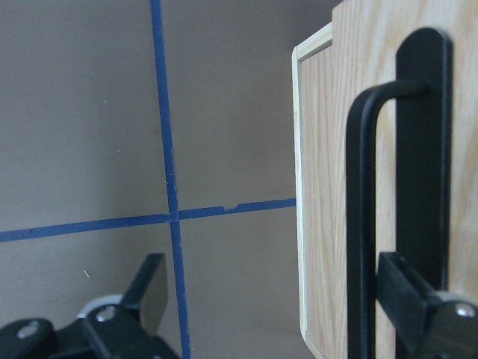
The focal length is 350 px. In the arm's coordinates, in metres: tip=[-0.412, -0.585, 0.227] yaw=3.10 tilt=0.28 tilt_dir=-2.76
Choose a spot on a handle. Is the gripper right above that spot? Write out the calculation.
Handle: at (358, 224)
Where the gripper would land: (210, 197)
Offset right in the image ≈ 0.029 m
Offset up in the image ≈ 0.021 m, ignoring height (the point only appears below the landing spot because of the viewpoint)
Image right, in the arm's axes = (cos(yaw), sin(yaw)) = (cos(3.10), sin(3.10)) = (-0.999, 0.042)
Image up, in the arm's axes = (-sin(yaw), cos(yaw)) = (-0.042, -0.999)
Move = offset right × image right + offset up × image up = 0.029 × (-0.999, 0.042) + 0.021 × (-0.042, -0.999) = (-0.030, -0.020) m
Goal = tip + move = (-0.412, -0.585) + (-0.030, -0.020) = (-0.442, -0.605) m
Distance to move = √((-0.030)² + (-0.020)²) = 0.036 m
Lined up (within 0.02 m)? 0.036 ≥ 0.02, so no
